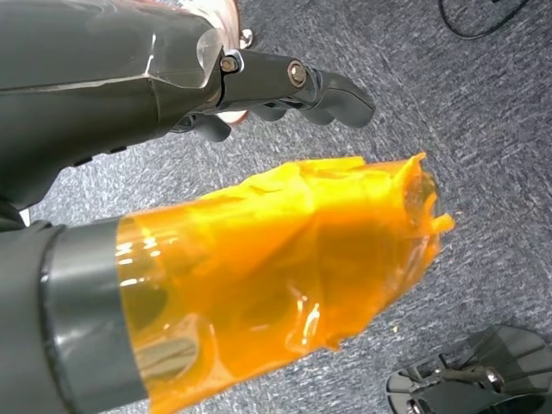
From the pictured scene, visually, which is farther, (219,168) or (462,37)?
(219,168)

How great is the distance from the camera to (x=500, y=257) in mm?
516

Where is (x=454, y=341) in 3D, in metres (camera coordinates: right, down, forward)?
(0.257, 0.193, 0.535)

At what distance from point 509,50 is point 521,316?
377 mm

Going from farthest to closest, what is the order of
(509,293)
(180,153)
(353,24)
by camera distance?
(180,153), (353,24), (509,293)

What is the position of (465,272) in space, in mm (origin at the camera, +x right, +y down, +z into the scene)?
(273, 95, 538)

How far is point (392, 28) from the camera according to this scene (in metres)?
0.649

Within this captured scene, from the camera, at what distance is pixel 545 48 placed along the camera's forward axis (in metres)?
0.520

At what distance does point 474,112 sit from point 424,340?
348mm

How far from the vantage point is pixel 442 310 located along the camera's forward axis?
548 millimetres

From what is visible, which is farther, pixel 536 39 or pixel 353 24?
pixel 353 24

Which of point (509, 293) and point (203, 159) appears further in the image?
point (203, 159)

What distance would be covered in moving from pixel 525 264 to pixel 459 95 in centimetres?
26.5

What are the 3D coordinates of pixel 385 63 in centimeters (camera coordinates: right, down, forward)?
(19.0, -24.8, 64.6)

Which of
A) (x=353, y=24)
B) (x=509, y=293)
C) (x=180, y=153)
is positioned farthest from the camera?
(x=180, y=153)

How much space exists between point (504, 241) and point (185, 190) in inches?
25.37

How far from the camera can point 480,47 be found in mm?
566

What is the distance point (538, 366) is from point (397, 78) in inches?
18.36

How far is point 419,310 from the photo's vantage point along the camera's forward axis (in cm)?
56.5

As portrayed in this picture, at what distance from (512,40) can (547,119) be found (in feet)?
0.432

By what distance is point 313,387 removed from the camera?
25.20 inches

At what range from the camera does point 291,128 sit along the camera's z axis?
2.422 feet

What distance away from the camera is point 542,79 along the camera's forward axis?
1.698 feet
